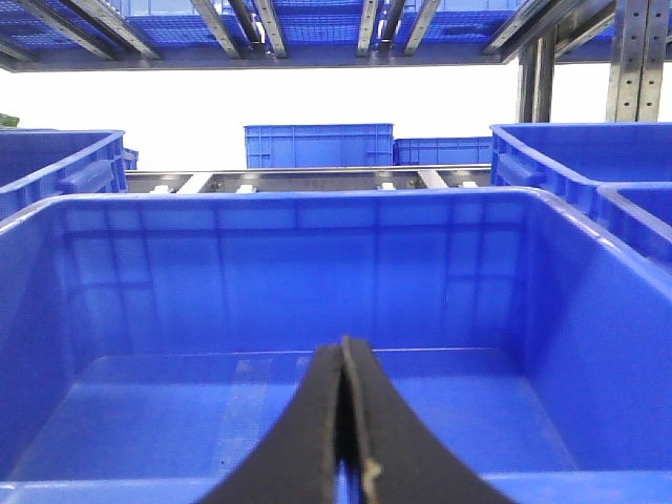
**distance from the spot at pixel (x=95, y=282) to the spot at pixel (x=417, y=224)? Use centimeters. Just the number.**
29.4

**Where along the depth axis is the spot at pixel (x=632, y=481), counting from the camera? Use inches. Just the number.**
6.1

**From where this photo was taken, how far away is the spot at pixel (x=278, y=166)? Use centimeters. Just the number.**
151.4

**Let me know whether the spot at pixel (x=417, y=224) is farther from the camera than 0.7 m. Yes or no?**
no

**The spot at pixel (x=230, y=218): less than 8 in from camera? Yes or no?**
no

